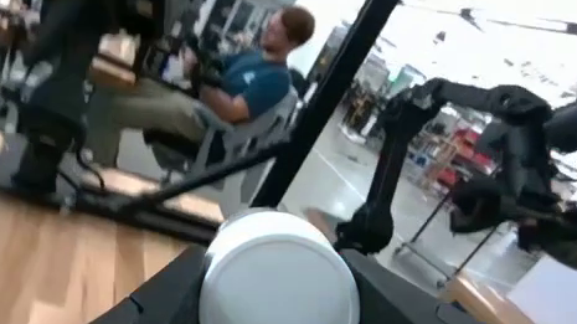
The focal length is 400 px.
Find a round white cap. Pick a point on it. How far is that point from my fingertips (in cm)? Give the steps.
Where the fingertips would meet: pixel (278, 271), depth: about 11.0 cm
Round white cap: pixel (278, 297), depth: about 8.5 cm
Forward = object depth - fingertip depth = 8.5 - 11.0 = -2.5 cm
Right of the fingertips: about -0.2 cm
Down from the fingertips: about 0.1 cm
Straight-line distance = sqrt(forward^2 + right^2 + down^2) = sqrt((-2.5)^2 + (-0.2)^2 + 0.1^2) = 2.5 cm
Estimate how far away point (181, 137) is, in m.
2.163
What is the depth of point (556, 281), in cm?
262.3
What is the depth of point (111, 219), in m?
0.656
